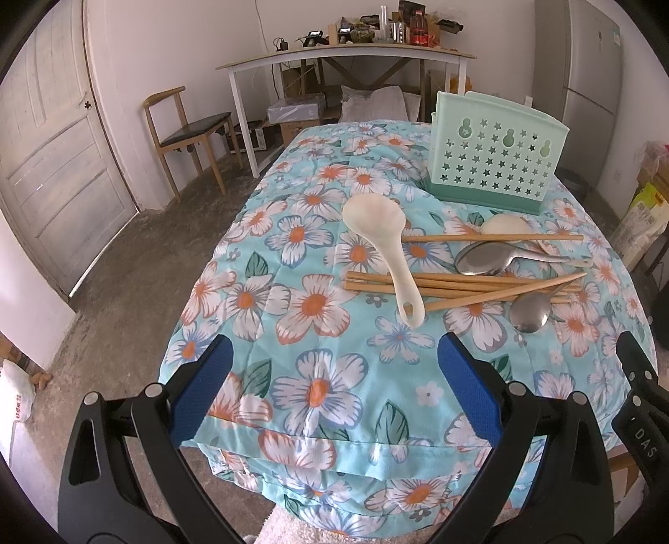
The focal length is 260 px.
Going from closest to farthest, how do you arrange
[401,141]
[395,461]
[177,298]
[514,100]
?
[395,461] → [401,141] → [177,298] → [514,100]

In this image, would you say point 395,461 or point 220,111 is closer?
point 395,461

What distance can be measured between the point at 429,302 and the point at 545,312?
0.12 meters

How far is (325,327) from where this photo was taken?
19.1cm

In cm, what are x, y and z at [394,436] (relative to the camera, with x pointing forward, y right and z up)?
(13.2, 3.6, -10.7)

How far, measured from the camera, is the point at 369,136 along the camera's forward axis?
1.367 ft

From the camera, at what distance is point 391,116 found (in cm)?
138.2

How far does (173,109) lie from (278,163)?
1.47 m

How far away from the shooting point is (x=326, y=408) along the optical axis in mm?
152

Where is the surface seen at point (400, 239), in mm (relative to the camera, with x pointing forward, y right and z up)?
(236, 60, 24)

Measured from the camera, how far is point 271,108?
1207 mm

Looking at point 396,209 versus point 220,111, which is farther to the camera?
point 220,111

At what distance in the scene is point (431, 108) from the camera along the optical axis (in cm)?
152.0

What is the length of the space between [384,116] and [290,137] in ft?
1.96

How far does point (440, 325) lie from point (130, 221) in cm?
187.0

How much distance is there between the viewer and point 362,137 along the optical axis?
41.5 cm

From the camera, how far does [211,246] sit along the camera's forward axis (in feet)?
3.38

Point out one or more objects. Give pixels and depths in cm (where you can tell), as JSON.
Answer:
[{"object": "wooden chair", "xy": [188, 134], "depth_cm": 108.5}, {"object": "mint-green utensil holder", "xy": [493, 155], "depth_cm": 24.7}, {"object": "white rice paddle", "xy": [386, 251], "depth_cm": 22.6}, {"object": "door", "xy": [46, 176]}]
